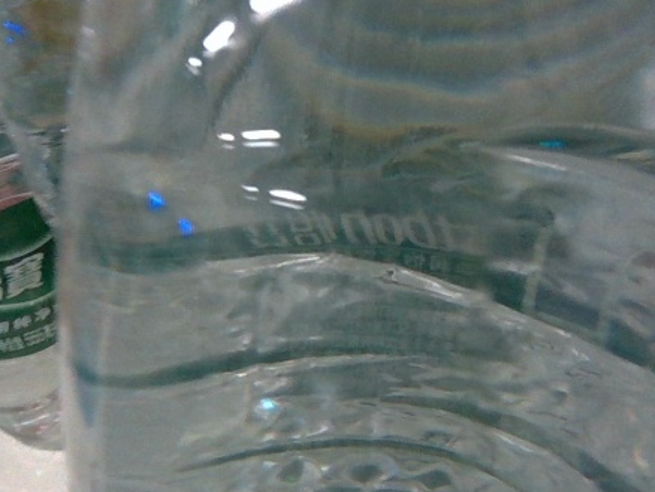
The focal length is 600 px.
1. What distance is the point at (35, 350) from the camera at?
20.1 cm
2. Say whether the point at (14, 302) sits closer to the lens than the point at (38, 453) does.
yep
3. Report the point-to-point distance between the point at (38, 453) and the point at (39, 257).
10.2 cm
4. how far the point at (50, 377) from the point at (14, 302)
4.1 cm
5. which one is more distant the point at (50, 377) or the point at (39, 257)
the point at (50, 377)
